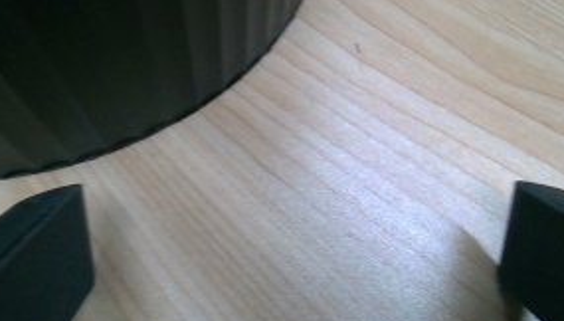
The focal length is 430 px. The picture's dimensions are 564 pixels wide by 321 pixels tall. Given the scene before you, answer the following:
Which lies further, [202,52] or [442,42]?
[442,42]

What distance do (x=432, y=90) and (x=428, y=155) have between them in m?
0.021

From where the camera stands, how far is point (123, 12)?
0.074 m

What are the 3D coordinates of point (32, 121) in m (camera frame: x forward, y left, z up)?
(0.085, 0.051, 0.008)

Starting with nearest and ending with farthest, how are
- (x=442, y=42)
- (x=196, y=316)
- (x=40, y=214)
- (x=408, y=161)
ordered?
(x=40, y=214), (x=196, y=316), (x=408, y=161), (x=442, y=42)

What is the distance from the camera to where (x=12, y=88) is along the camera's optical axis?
0.247 feet

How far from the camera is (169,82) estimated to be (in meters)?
0.098

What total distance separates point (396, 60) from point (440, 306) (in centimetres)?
6.9

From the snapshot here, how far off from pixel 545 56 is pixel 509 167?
0.042 meters

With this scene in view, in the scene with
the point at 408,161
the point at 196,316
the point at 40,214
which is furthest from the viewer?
the point at 408,161

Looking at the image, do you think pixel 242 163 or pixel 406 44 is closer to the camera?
pixel 242 163

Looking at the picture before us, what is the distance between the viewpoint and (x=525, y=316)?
94 mm

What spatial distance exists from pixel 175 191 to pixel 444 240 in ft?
0.212

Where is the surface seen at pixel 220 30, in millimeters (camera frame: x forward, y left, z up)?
(97, 14, 29)

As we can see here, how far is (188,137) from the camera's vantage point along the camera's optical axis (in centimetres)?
11.1

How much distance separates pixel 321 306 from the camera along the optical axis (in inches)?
3.65

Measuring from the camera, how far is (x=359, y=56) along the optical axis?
0.417ft

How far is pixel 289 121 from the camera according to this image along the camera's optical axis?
0.115 meters

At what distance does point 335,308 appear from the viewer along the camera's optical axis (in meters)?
0.092

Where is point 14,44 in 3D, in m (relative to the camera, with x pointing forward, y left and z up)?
(0.068, 0.043, 0.019)

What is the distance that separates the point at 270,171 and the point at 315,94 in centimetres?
2.7

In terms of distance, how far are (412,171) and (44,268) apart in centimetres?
8.4

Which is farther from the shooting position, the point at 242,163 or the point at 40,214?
the point at 242,163
